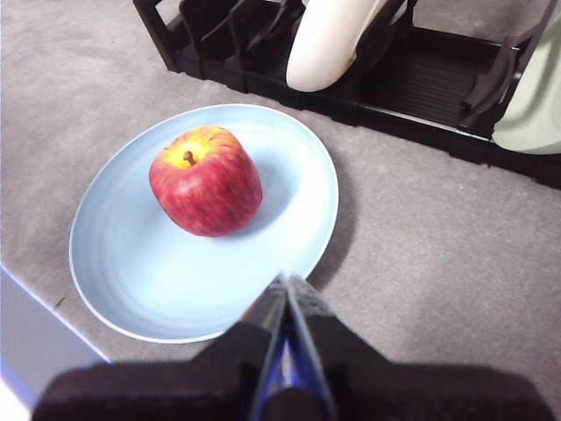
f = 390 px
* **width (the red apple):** 0.064 metres
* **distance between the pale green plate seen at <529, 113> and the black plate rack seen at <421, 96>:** 0.081 metres
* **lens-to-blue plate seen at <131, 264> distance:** 0.289 metres
